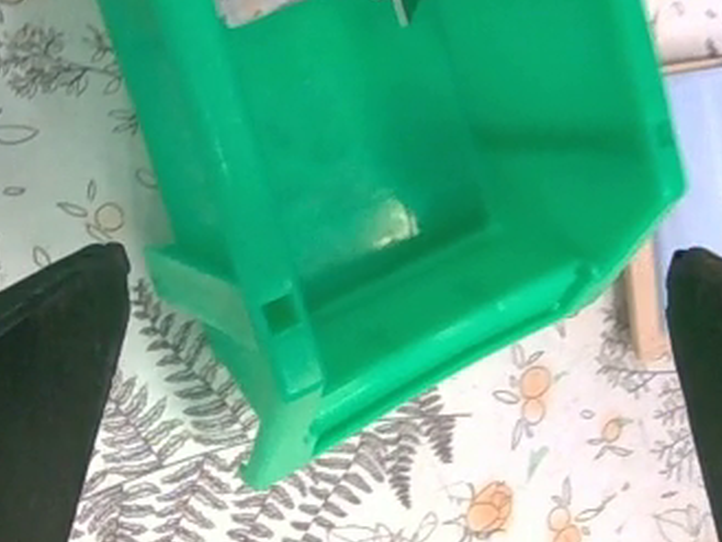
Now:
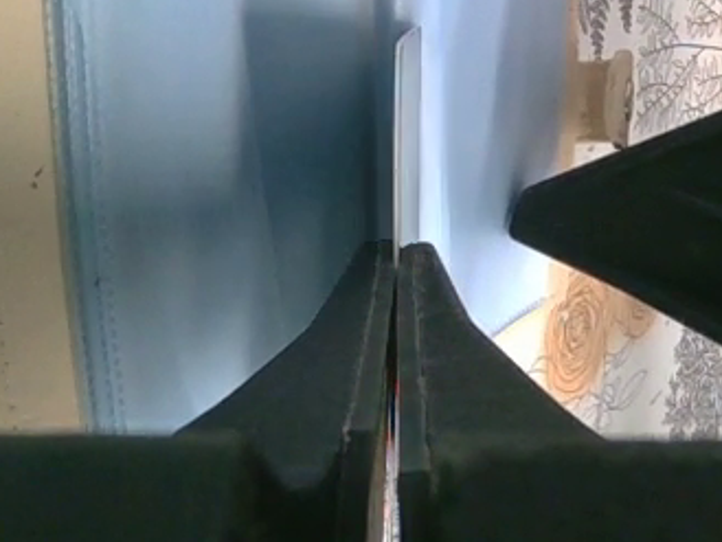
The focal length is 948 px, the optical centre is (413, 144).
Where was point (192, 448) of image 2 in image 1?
on the gripper
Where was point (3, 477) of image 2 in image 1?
on the gripper
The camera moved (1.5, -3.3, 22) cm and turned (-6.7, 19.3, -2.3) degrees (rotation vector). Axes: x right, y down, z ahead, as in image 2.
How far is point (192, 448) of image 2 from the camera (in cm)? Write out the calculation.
In image 1: it moves with the camera, so can't triangulate
Depth by eye: about 3.4 cm
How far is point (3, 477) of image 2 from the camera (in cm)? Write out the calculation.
In image 1: it moves with the camera, so can't triangulate
Depth by eye: about 3.3 cm
